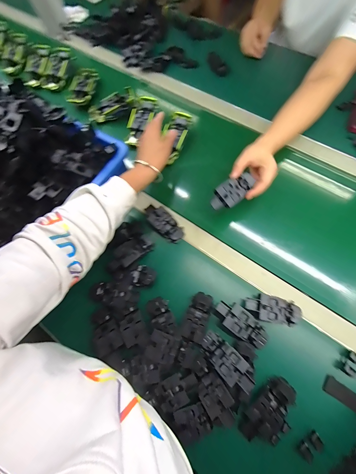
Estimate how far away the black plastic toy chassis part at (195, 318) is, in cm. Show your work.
Opposite edges: (209, 295), (185, 341)
Physical span ~ 9.4 cm
Span in pixels = sqrt((209 - 185)**2 + (341 - 295)**2) = 52 px
Focal length ~ 200 px
Depth = focal length * physical span / span in pixels = 200 * 9.4 / 52 = 36.2 cm
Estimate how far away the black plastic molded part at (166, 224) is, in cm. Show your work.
Opposite edges: (148, 206), (179, 240)
Physical span ~ 9.9 cm
Span in pixels = sqrt((179 - 148)**2 + (240 - 206)**2) = 46 px
Depth = focal length * physical span / span in pixels = 200 * 9.9 / 46 = 43.0 cm
